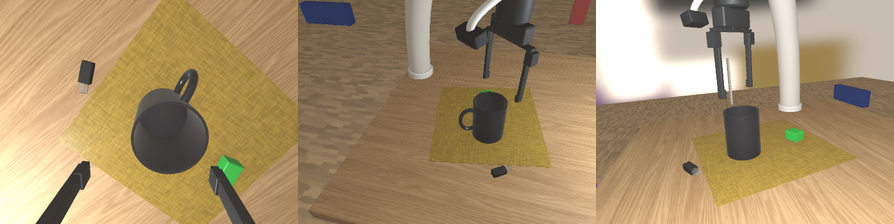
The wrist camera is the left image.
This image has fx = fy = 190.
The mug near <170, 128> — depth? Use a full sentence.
The depth at the mug near <170, 128> is 29.5 centimeters.
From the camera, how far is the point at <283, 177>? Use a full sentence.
The point at <283, 177> lies at roughly 32.2 centimeters from the camera.
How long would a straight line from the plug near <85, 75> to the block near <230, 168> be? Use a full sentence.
The segment joining the plug near <85, 75> and the block near <230, 168> has a length of 26.0 centimeters.
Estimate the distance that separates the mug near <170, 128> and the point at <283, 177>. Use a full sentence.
distance from the mug near <170, 128> to the point at <283, 177> is roughly 21.9 centimeters
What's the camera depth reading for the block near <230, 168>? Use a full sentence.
The block near <230, 168> appears at a camera distance of 29.0 centimeters.
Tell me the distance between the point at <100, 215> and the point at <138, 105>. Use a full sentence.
The straight-line distance between the point at <100, 215> and the point at <138, 105> is 22.1 centimeters.
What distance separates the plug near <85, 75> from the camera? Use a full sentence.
From the viewpoint of this photo, the plug near <85, 75> is 26.5 centimeters away.
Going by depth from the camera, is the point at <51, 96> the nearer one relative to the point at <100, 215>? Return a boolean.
true
